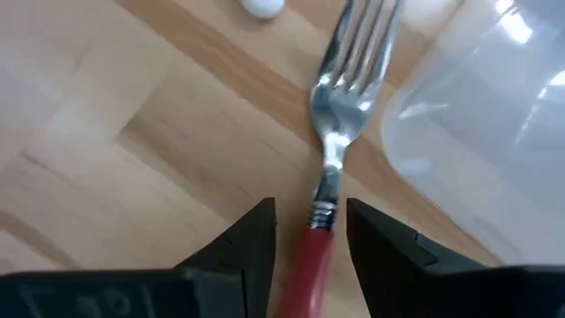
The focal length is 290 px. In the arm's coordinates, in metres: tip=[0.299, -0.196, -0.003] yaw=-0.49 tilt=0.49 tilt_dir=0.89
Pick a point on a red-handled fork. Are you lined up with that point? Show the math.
Red-handled fork: at (328, 168)
Going straight down, the gripper lands at: (314, 207)
Offset right in the image ≈ 0.006 m
Offset up in the image ≈ 0.016 m
Image right, in the arm's axes = (cos(yaw), sin(yaw)) = (cos(-0.49), sin(-0.49)) = (0.882, -0.471)
Image up, in the arm's axes = (-sin(yaw), cos(yaw)) = (0.471, 0.882)
Move = offset right × image right + offset up × image up = 0.006 × (0.882, -0.471) + 0.016 × (0.471, 0.882) = (0.013, 0.011) m
Target = tip + move = (0.299, -0.196) + (0.013, 0.011) = (0.312, -0.185) m
Length of the move = √(0.013² + 0.011²) = 0.017 m
Lined up (within 0.02 m)? 0.017 < 0.02, so yes
